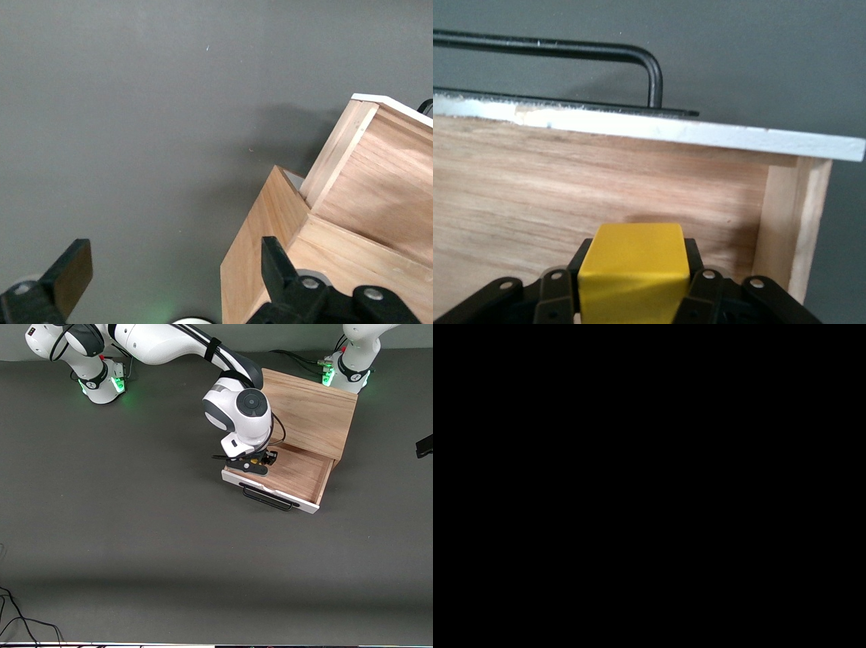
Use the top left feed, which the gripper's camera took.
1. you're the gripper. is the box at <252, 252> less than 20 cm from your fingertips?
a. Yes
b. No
b
